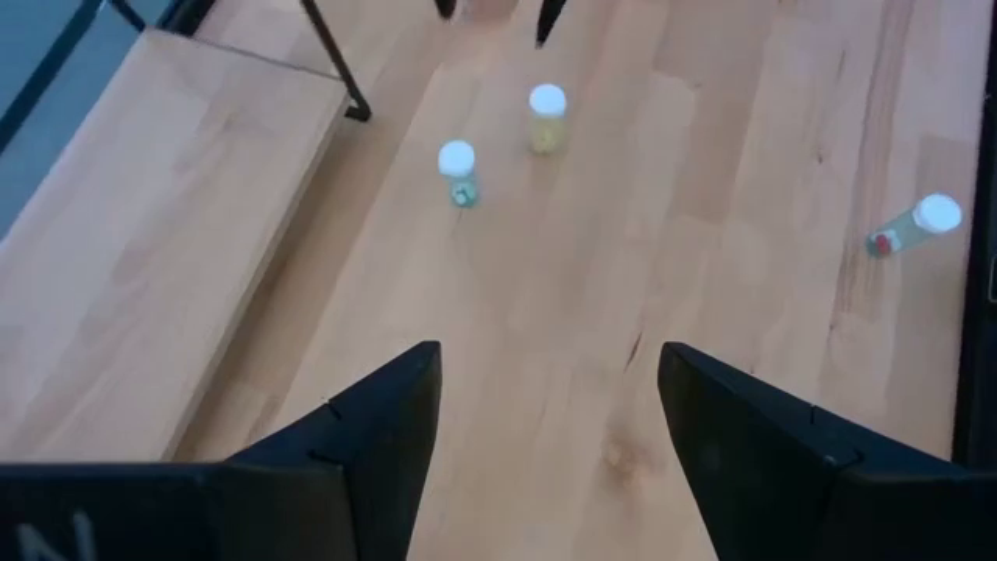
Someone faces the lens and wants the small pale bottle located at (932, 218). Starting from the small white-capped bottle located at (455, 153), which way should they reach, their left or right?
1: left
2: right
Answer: 1
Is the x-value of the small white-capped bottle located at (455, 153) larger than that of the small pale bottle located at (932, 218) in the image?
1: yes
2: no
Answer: 2
